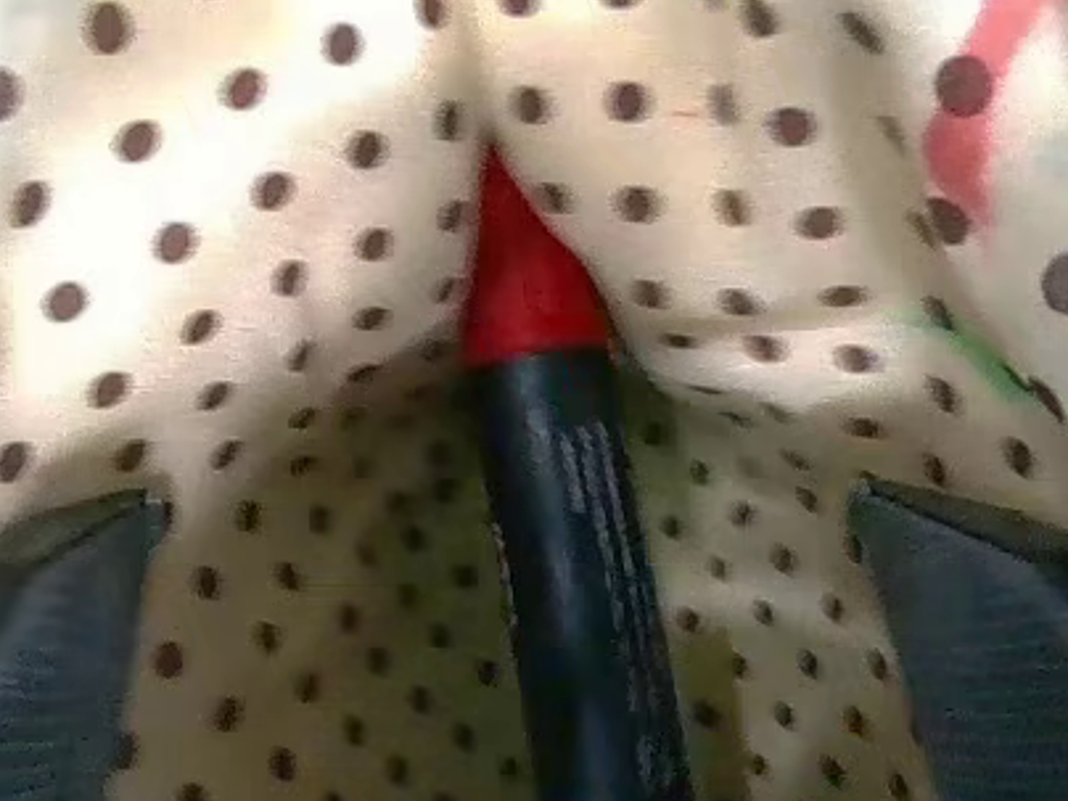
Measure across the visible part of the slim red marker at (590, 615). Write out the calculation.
Physical size ~ 1.7 cm
Edges: (513, 629), (657, 604)
Apparent size = sqrt((657 - 513)**2 + (629 - 604)**2) = 146 px
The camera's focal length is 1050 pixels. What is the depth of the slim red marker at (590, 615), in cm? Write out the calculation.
Distance = focal length * physical size / apparent size = 1050 * 1.7 / 146 = 12.2 cm
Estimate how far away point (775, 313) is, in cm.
10.7
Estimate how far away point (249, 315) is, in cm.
10.2
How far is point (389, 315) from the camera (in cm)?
11.6
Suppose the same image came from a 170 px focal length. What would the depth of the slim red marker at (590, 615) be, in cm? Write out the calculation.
Distance = focal length * physical size / apparent size = 170 * 1.7 / 146 = 2.0 cm
